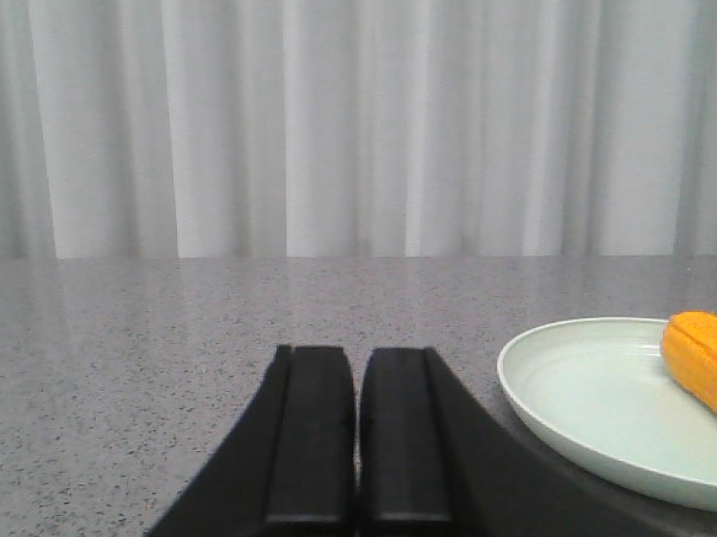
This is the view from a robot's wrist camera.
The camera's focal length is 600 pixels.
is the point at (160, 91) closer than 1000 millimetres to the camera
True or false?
true
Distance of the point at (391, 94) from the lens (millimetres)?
approximately 683 millimetres
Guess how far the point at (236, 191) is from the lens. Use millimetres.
approximately 734 millimetres
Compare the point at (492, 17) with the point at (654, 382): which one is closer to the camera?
the point at (654, 382)
